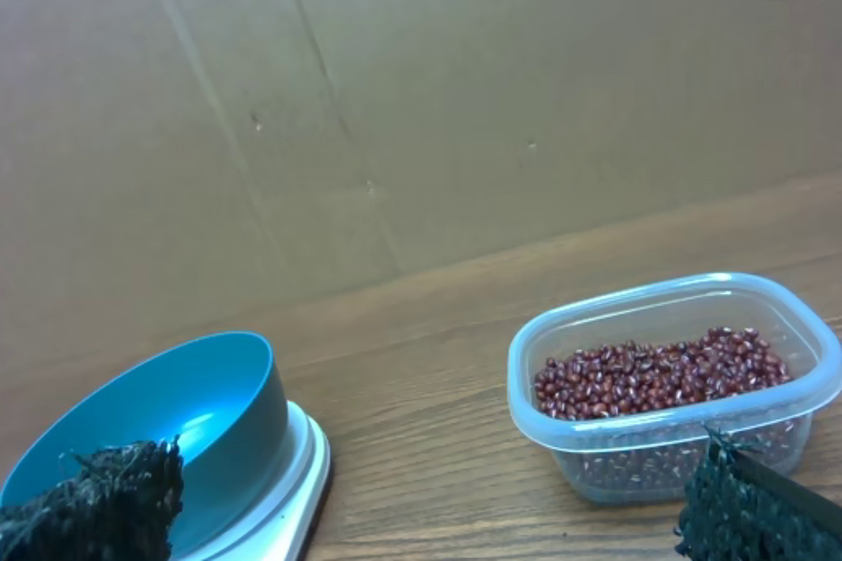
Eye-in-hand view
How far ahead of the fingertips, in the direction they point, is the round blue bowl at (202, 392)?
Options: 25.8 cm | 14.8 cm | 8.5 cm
25.8 cm
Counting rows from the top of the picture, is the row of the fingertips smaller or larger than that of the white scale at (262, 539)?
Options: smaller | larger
smaller
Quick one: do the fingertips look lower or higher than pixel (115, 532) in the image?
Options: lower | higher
higher
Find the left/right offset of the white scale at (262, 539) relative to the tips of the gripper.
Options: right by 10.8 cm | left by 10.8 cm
left by 10.8 cm
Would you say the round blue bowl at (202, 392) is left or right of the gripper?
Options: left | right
left
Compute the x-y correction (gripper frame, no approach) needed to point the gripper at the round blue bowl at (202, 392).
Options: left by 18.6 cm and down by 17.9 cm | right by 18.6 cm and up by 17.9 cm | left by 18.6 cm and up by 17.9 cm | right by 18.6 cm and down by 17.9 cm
left by 18.6 cm and down by 17.9 cm
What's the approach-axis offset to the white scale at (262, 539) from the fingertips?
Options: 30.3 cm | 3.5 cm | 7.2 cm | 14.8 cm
14.8 cm
